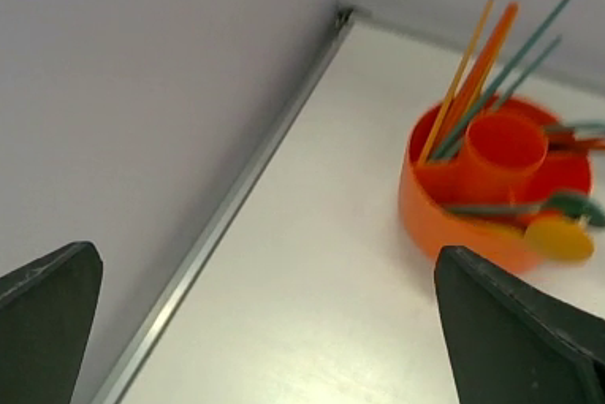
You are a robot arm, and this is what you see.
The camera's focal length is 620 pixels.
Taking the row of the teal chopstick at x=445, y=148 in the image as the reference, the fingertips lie below it.
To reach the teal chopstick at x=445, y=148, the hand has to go right.
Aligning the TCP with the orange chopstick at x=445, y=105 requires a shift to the right.
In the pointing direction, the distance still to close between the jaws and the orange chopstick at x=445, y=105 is 29.2 centimeters.
